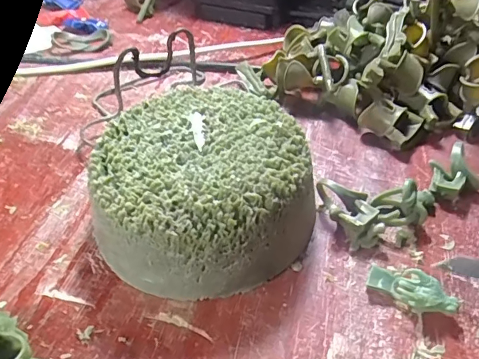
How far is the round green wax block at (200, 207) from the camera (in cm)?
21.9
